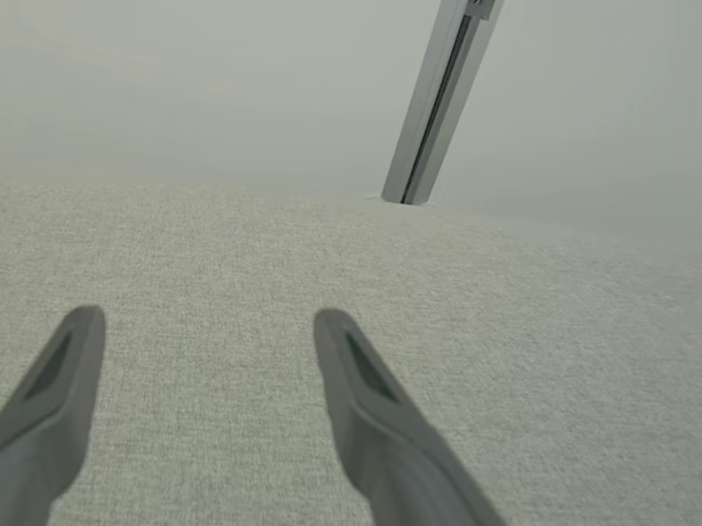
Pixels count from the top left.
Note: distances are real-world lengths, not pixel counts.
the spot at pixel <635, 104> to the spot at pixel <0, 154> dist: 31 inches
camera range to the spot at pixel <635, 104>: 30 inches
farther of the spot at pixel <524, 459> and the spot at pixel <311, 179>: the spot at pixel <311, 179>
